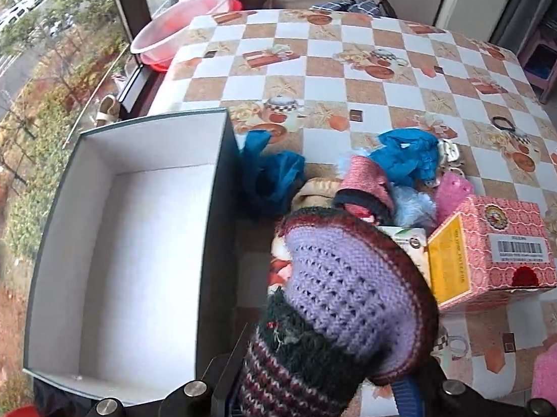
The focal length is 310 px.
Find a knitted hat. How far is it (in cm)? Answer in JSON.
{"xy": [354, 313], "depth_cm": 7.6}
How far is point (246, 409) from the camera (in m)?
0.073
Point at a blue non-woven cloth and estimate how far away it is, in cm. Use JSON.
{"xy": [407, 156], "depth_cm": 34.3}
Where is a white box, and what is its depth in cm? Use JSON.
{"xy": [133, 293], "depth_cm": 30.7}
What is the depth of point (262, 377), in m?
0.075
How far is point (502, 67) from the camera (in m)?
0.542
